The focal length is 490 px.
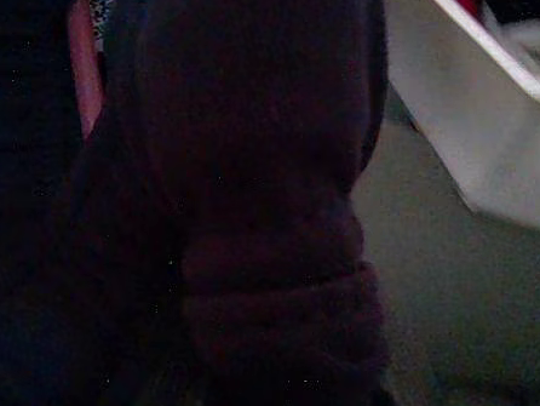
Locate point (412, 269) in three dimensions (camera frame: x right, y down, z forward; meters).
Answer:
(0.106, 0.050, 0.383)

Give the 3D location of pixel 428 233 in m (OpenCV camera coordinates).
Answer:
(0.120, 0.023, 0.390)

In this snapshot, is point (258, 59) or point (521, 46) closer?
point (258, 59)

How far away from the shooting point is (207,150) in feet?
0.195

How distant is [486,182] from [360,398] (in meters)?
0.409

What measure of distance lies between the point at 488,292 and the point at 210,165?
417mm

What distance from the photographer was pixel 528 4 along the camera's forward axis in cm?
46.8

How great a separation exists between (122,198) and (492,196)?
0.413 metres

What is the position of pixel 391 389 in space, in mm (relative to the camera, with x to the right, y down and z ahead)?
(15, 23, 63)

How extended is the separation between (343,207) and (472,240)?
0.381 m

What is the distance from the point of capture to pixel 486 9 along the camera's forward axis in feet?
1.613

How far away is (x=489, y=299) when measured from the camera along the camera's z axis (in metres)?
0.428

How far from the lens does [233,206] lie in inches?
2.40

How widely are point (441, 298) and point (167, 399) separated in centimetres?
37.7

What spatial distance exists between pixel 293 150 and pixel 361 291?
1.9cm

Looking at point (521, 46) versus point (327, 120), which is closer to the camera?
point (327, 120)

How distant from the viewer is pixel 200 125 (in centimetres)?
5.9

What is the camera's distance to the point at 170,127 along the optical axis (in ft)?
0.201

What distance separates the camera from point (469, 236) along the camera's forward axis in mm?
410

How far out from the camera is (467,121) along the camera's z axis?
44.1cm
